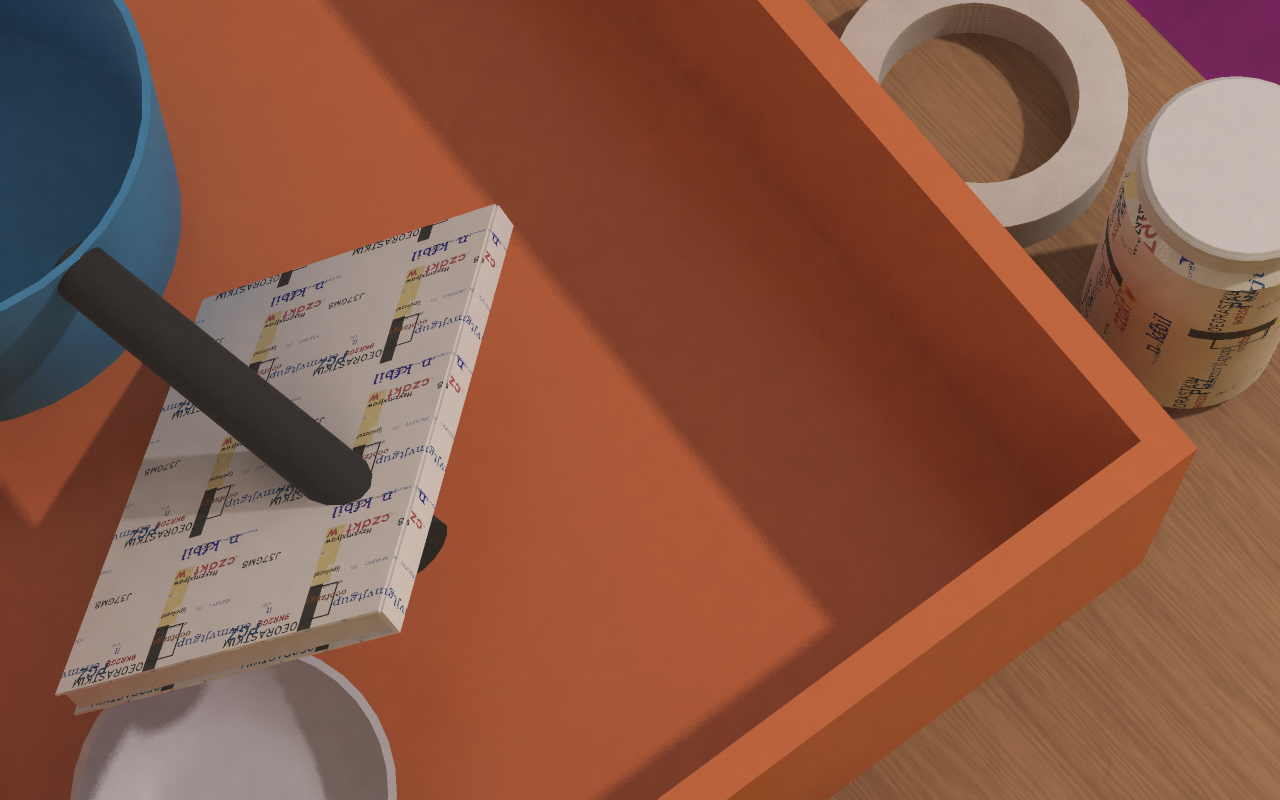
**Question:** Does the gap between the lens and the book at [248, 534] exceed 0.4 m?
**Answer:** Yes.

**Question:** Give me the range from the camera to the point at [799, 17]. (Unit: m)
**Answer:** Approx. 1.052 m.

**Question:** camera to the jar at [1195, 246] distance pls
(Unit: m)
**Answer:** Approx. 1.006 m.

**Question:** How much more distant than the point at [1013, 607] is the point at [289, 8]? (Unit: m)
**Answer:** Approx. 0.177 m.

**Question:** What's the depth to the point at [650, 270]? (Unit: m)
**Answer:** Approx. 1.145 m.

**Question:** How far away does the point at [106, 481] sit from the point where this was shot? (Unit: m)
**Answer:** Approx. 1.114 m.

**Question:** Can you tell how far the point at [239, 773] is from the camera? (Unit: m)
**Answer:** Approx. 1.071 m.

